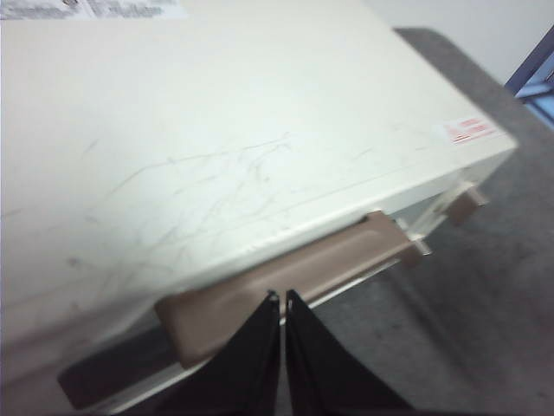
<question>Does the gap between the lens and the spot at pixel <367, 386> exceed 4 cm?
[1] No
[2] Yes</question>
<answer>[2]</answer>
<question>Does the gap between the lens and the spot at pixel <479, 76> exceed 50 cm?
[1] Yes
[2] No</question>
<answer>[1]</answer>
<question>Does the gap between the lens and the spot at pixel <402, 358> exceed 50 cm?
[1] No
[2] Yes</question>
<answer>[1]</answer>
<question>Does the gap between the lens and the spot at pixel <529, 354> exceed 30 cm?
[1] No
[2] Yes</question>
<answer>[2]</answer>
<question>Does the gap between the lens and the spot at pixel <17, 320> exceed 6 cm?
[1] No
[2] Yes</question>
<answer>[2]</answer>
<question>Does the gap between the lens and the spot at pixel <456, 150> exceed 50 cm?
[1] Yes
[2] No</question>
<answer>[2]</answer>
